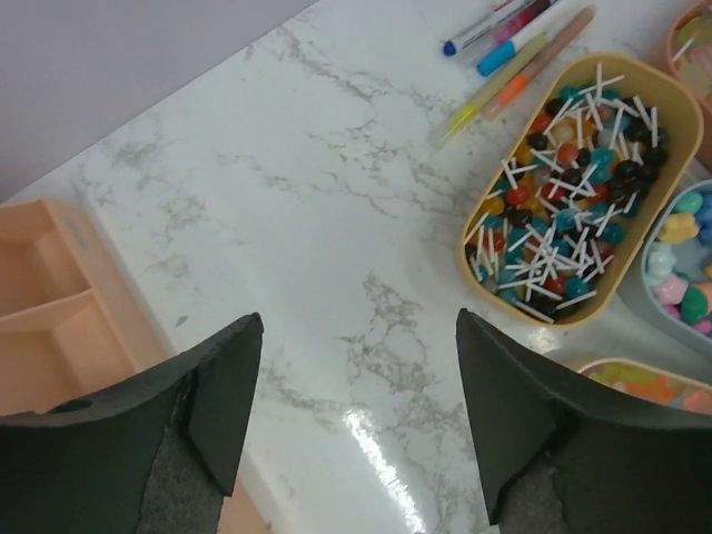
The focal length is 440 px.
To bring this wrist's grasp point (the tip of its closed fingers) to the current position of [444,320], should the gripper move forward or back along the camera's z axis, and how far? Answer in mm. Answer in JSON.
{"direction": "forward", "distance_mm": 175}

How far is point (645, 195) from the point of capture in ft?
1.004

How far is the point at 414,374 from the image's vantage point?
1.054 ft

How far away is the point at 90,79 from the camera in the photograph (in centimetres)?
30.9

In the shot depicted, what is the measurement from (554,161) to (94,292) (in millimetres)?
342

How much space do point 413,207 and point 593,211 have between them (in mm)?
128

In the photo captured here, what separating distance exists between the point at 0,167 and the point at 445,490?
16.30 inches

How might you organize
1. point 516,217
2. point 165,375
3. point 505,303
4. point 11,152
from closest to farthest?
point 165,375 < point 505,303 < point 516,217 < point 11,152

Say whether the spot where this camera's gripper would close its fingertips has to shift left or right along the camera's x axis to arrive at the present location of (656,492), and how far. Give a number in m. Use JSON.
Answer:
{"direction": "right", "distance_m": 0.038}

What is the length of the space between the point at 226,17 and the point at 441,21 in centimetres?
16.9

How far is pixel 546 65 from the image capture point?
0.339 metres

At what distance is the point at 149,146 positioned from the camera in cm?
36.2

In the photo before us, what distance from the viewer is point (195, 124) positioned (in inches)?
14.19

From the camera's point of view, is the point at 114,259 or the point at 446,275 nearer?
the point at 446,275

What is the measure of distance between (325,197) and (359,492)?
0.728ft

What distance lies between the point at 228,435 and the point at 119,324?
0.237m

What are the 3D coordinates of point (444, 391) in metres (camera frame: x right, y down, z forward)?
(0.060, 0.090, 0.318)

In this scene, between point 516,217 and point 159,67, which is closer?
point 516,217

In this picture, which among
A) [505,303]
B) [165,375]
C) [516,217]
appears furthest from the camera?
[516,217]

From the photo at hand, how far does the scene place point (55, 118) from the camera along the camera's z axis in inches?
12.65

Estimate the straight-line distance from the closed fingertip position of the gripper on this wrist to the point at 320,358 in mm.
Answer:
188

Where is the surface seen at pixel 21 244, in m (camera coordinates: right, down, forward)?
(-0.274, -0.019, 0.347)

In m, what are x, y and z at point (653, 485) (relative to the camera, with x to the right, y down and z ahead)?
(0.036, 0.027, 0.053)

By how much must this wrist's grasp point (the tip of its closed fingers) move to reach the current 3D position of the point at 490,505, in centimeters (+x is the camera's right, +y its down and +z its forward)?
(3.4, 4.2, -3.9)

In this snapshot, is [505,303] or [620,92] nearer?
[505,303]

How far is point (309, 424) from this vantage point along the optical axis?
324 millimetres

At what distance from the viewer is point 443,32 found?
1.150 ft
